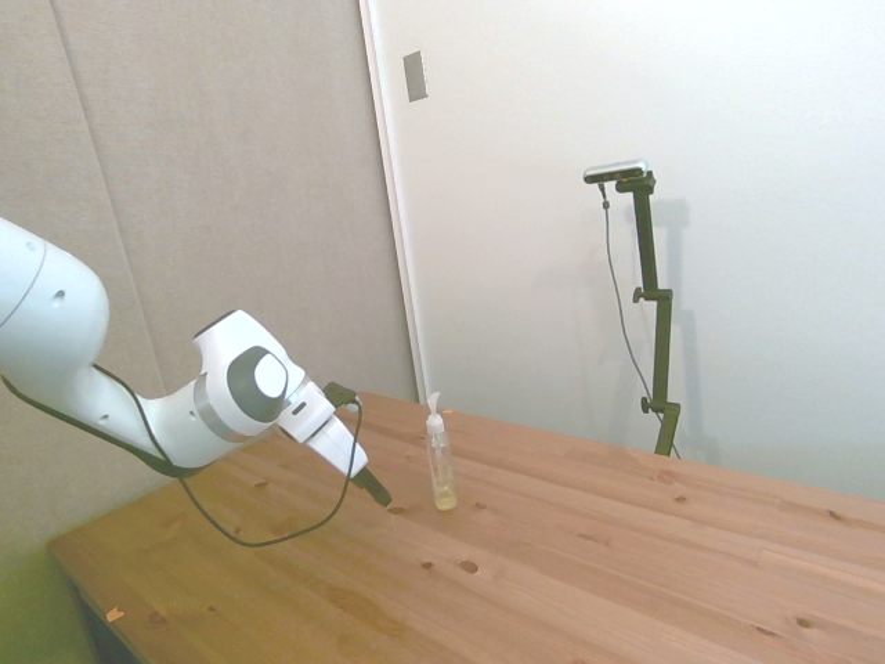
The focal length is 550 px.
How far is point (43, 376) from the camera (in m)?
0.485
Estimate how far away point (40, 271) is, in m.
0.442
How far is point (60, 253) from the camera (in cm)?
47.0
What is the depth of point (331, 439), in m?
0.701
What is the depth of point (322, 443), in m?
0.698
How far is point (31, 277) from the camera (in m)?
0.435
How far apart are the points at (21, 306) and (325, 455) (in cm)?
36.7
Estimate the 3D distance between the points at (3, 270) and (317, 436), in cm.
37.7
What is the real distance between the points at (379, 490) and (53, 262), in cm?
49.4
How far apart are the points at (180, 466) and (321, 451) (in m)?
0.162
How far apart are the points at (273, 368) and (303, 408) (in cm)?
7.7
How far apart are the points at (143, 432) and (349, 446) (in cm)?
23.7
